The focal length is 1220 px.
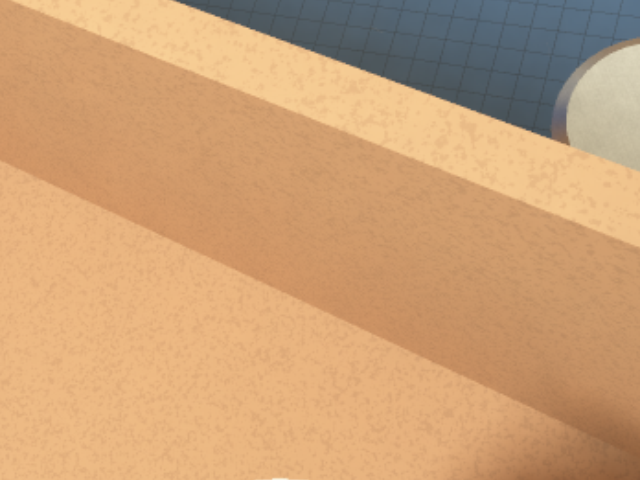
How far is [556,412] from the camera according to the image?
16.77 inches

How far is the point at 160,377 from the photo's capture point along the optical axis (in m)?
0.474

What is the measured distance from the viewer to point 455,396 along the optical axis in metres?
0.448

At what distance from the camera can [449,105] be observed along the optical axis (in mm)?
247

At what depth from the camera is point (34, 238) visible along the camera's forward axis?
1.663 ft

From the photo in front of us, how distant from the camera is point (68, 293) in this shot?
0.495m

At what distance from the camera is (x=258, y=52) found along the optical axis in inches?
10.27

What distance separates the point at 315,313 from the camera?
46.9 cm

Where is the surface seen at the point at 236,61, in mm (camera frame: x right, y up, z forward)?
(-18, 39, 261)

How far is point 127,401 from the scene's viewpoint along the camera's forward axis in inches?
18.65
